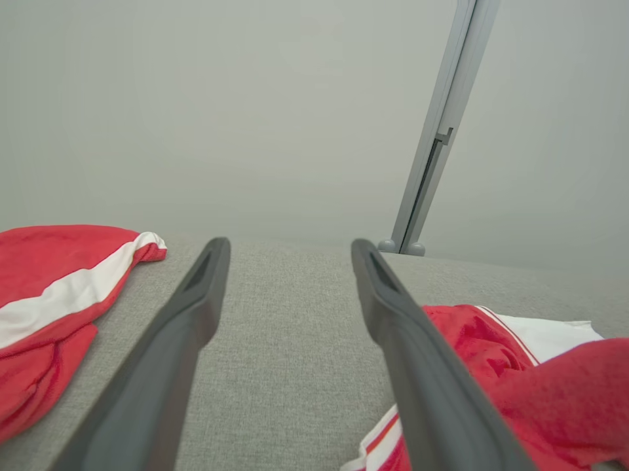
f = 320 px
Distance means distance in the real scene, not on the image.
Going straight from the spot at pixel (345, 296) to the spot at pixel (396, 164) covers 42 centimetres.
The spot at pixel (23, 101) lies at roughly 58 centimetres from the camera.
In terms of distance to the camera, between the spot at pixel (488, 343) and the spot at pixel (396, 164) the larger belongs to the spot at pixel (396, 164).
